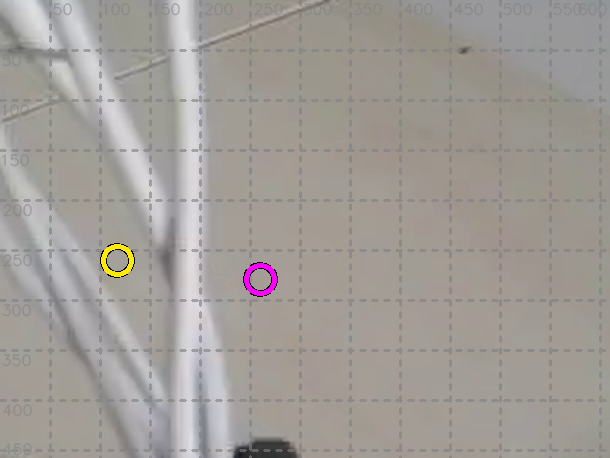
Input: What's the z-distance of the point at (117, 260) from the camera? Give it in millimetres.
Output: Around 635 millimetres
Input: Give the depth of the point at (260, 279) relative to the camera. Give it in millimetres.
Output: Around 625 millimetres
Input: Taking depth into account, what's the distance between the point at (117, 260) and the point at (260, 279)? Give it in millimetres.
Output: Around 81 millimetres
